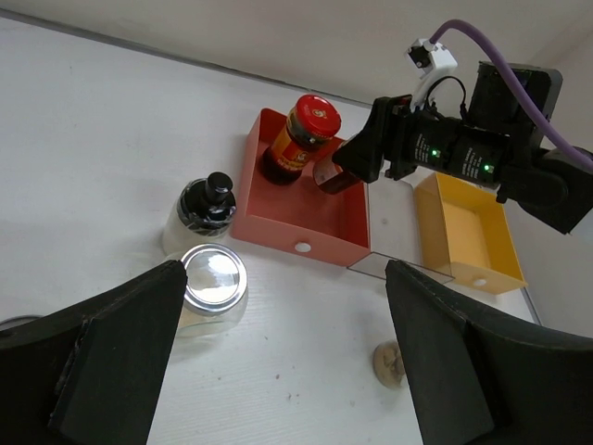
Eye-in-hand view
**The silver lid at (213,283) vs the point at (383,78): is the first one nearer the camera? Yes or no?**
yes

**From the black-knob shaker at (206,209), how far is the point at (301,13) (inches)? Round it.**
16 inches

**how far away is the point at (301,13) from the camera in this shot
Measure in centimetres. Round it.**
57 centimetres

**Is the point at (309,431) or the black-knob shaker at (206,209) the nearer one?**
the black-knob shaker at (206,209)

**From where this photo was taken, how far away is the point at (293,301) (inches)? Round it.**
19 inches

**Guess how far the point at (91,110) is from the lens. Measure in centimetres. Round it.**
47 centimetres

